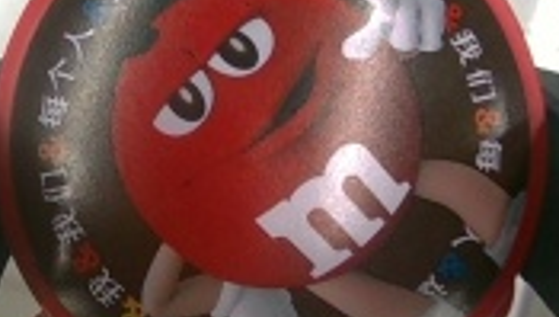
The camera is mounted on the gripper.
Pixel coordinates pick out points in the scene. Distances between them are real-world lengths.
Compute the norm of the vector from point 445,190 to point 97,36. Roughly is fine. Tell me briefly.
About 2in, straight-line.
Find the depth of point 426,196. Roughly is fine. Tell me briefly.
Somewhere near 3in.
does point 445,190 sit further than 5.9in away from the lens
no
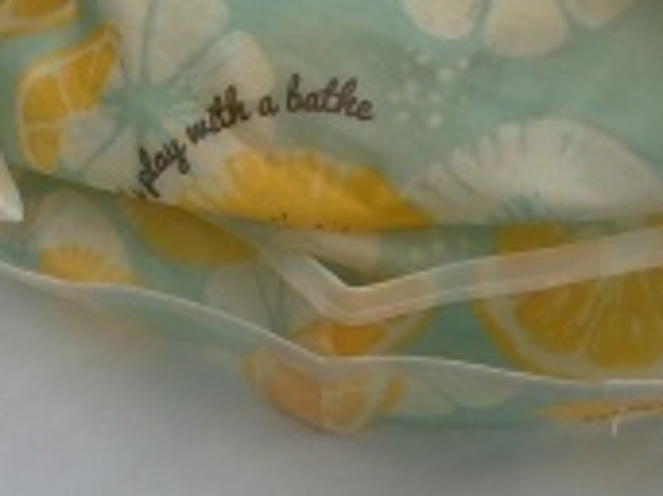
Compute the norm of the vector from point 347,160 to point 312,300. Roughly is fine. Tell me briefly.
About 1in, straight-line.
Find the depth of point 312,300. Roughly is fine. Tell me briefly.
Somewhere near 5in.
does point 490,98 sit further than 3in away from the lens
yes
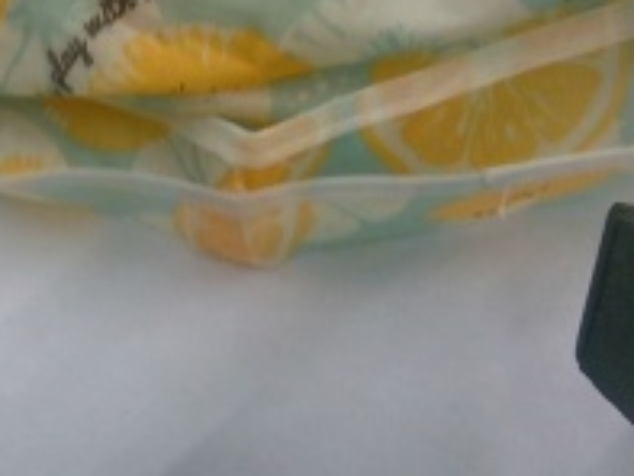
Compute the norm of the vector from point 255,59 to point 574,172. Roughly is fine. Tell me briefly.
About 2in, straight-line.
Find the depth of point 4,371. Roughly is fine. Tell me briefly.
Somewhere near 5in.
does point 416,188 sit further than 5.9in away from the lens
no
